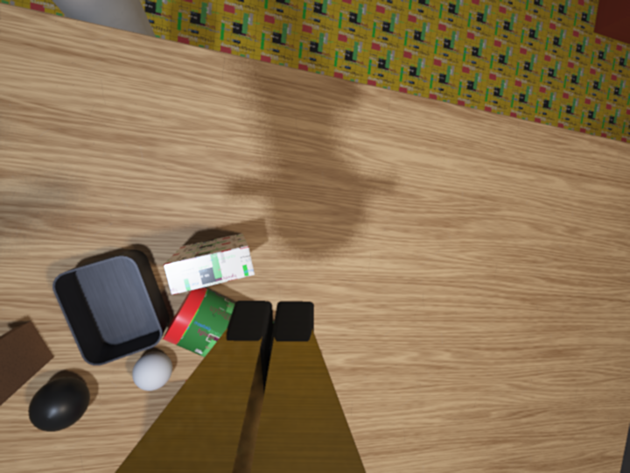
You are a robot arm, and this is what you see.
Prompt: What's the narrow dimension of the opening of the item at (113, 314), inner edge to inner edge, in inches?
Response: 3.0 in.

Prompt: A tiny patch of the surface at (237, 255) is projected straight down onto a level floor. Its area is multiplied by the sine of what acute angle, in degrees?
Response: 90 deg.

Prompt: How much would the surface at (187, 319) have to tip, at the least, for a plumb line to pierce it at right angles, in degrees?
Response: 11 deg.

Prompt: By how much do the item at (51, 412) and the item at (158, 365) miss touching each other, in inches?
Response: 1.9 in.

